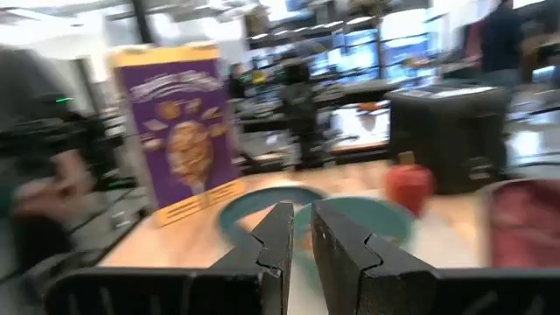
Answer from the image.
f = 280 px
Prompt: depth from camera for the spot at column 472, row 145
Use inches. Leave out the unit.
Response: 18.5

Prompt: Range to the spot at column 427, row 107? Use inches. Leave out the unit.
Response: 19.2

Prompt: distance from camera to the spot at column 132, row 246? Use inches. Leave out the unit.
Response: 19.3

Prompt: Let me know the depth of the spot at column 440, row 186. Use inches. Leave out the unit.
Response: 19.8

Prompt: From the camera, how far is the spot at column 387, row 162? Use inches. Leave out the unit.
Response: 28.0

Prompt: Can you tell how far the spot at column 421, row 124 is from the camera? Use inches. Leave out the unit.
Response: 20.1

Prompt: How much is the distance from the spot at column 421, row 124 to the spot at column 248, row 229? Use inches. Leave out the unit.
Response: 14.1

